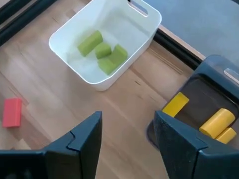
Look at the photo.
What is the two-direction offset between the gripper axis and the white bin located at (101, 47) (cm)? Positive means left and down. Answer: [+4.0, -1.9]
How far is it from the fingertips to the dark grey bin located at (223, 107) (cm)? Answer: 30.8
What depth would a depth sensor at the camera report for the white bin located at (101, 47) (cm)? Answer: 35.3
